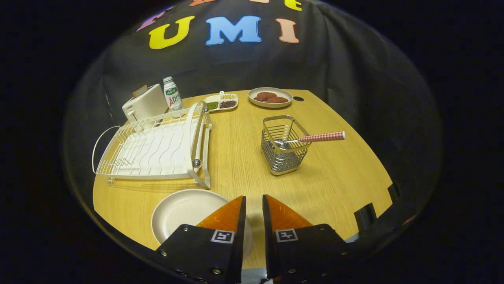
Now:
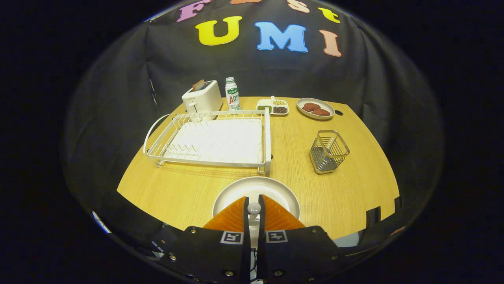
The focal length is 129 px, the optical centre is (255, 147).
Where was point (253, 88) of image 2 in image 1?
[204, 86]
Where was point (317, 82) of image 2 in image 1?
[273, 72]
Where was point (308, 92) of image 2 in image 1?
[263, 82]
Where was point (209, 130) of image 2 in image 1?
[150, 138]
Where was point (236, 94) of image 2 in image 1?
[175, 94]
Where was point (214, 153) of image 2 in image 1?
[152, 164]
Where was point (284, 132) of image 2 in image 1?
[230, 128]
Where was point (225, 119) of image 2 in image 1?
[167, 123]
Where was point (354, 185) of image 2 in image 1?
[330, 183]
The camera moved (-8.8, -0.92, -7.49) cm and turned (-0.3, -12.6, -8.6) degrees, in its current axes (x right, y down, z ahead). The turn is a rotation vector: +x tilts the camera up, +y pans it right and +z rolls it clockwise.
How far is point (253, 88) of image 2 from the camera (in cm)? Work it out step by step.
In image 1: (204, 86)
Lens distortion: too large to triangulate
Depth by eye ≈ 80.8 cm
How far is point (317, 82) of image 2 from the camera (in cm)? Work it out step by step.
In image 1: (273, 72)
Lens distortion: too large to triangulate
Depth by eye ≈ 74.4 cm
